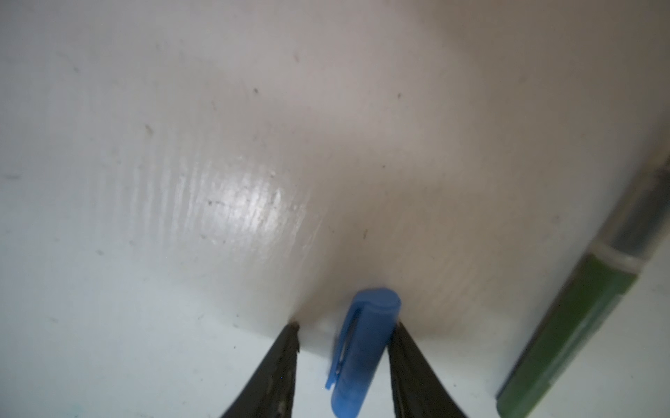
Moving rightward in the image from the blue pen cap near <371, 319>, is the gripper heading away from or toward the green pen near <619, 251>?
Toward

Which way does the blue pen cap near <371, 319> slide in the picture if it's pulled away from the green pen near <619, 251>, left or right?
Left

